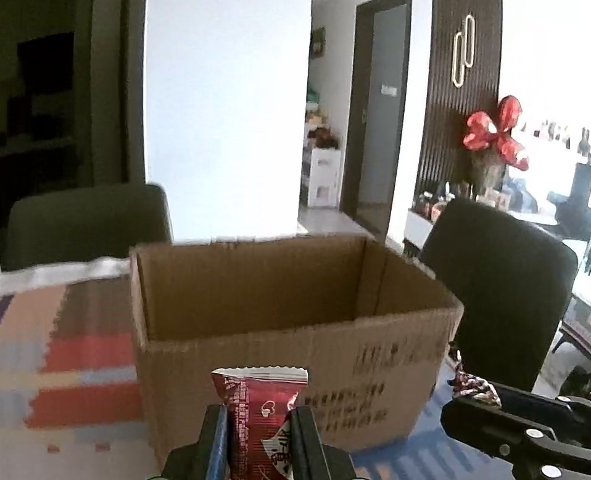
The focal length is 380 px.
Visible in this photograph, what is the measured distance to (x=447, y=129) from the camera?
247.6 centimetres

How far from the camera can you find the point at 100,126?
1.362 meters

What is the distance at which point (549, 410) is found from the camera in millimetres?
132

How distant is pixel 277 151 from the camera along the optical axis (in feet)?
4.805

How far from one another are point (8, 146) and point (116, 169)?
549 millimetres

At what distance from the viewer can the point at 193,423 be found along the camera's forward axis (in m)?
0.213

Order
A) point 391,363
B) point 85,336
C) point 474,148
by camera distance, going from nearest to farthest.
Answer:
point 391,363, point 85,336, point 474,148

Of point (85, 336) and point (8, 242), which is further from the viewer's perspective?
point (8, 242)

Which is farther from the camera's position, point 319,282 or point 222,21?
point 222,21

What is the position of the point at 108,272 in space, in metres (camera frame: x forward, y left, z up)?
(0.597, 0.320, -0.045)

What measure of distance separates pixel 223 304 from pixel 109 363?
0.534 ft

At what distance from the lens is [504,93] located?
246.9cm

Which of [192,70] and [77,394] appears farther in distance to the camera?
[192,70]

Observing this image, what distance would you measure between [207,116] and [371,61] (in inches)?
102.42

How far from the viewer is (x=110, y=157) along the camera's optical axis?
55.01 inches

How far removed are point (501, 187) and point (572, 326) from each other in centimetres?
135.1

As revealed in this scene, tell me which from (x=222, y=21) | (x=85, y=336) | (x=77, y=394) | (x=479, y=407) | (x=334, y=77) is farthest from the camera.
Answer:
(x=334, y=77)

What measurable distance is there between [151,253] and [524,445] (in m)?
0.299

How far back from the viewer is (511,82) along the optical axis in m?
2.452

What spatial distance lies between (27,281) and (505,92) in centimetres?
310.9

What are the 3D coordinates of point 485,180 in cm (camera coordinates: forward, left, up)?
(254.8, -139.4, 49.9)

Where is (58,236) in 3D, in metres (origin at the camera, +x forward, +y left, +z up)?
(0.690, 0.493, 0.028)

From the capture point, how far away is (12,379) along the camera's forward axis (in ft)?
1.064
